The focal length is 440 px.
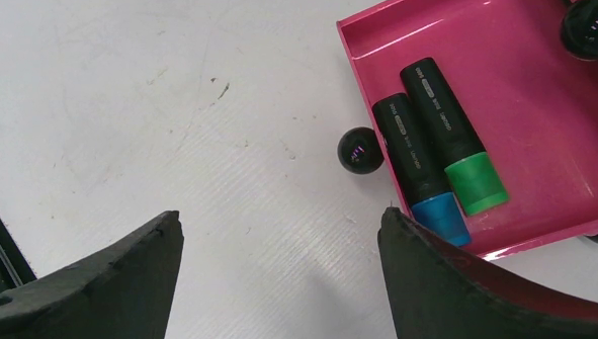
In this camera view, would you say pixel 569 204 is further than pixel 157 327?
Yes

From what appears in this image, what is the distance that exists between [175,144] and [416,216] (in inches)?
8.72

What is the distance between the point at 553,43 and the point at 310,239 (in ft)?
0.699

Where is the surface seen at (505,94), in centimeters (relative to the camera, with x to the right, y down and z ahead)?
(13.0, -4.7, 27.8)

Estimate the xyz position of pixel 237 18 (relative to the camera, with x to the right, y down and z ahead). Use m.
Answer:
(-0.058, -0.142, 0.408)

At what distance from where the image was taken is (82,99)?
413 mm

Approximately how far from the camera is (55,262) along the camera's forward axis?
1.228ft

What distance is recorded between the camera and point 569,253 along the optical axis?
31.7cm

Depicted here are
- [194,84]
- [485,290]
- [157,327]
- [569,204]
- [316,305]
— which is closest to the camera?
[485,290]

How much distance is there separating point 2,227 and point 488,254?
1.334ft

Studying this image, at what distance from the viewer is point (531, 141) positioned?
268mm

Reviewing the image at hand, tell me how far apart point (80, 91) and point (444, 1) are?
0.335m

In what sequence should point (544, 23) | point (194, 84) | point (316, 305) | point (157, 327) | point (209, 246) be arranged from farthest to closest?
point (194, 84) > point (209, 246) > point (316, 305) > point (544, 23) > point (157, 327)

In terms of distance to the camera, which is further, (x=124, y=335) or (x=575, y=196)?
(x=575, y=196)

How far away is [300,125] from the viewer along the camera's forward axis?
0.372 meters

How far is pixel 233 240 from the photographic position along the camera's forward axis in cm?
35.5

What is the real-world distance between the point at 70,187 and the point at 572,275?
0.413 m

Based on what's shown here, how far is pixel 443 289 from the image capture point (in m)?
0.092

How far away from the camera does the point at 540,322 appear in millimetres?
59

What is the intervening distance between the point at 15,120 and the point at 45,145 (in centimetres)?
4.7

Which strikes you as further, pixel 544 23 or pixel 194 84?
pixel 194 84

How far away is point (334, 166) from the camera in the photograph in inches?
14.11

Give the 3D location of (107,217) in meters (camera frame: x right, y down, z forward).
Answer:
(-0.168, 0.042, 0.377)
